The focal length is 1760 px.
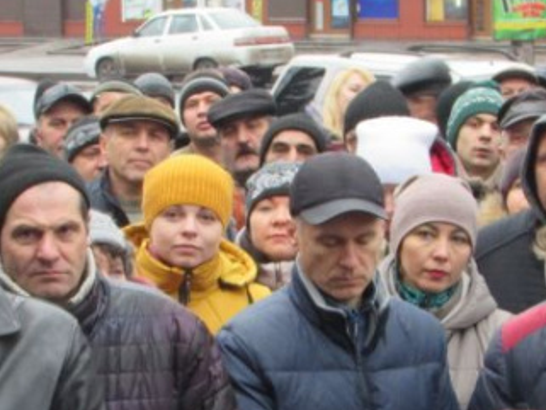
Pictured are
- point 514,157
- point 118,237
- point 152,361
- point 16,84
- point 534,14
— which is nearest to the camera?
point 152,361

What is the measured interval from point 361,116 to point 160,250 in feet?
10.5

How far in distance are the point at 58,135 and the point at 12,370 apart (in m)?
6.35

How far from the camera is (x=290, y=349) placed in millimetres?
4957

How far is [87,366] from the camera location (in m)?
3.98

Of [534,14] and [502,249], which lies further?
[534,14]

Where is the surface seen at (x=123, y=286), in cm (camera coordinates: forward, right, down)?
(473, -40, 22)

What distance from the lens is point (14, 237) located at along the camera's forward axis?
15.9 feet

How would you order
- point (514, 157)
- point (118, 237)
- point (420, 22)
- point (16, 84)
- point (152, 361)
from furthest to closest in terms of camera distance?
point (420, 22), point (16, 84), point (514, 157), point (118, 237), point (152, 361)

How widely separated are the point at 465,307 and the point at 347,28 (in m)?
40.4

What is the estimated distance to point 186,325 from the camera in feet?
15.1

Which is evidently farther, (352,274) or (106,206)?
(106,206)

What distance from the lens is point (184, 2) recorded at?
47805mm

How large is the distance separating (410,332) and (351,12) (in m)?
40.9

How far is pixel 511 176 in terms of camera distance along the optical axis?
24.7 feet

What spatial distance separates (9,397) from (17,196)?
1161 mm

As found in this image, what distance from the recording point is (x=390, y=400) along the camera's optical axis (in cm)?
494

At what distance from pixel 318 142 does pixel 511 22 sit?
52.6ft

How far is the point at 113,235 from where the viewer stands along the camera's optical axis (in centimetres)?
577

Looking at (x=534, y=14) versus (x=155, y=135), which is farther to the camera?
(x=534, y=14)

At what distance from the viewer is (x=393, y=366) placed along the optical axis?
4.99 meters

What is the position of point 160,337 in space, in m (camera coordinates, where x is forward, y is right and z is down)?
(4.57, -0.29, 0.34)

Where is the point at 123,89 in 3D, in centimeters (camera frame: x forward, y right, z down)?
(1057, -89, -69)
